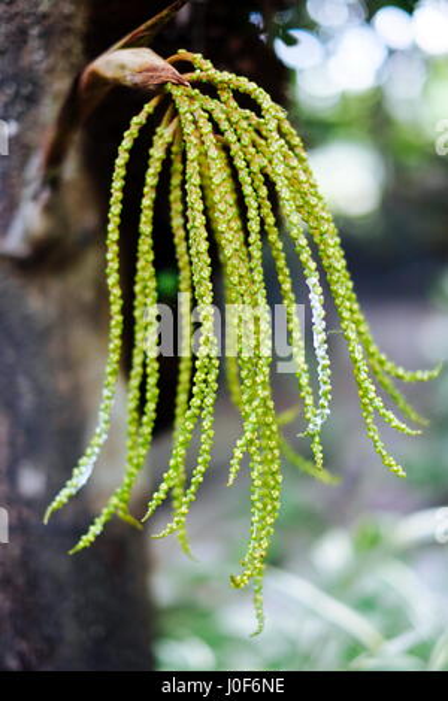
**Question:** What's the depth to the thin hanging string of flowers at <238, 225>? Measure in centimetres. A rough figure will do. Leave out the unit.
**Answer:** 38

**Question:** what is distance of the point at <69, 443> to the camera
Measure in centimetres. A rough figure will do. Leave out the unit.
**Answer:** 53

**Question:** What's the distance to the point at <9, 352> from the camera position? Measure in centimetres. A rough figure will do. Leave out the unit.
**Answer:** 50

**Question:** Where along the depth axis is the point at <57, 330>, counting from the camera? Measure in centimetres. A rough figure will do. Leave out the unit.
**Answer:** 52

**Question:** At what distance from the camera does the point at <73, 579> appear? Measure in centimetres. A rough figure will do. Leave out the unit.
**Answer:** 54

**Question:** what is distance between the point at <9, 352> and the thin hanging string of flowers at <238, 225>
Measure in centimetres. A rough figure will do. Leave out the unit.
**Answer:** 17

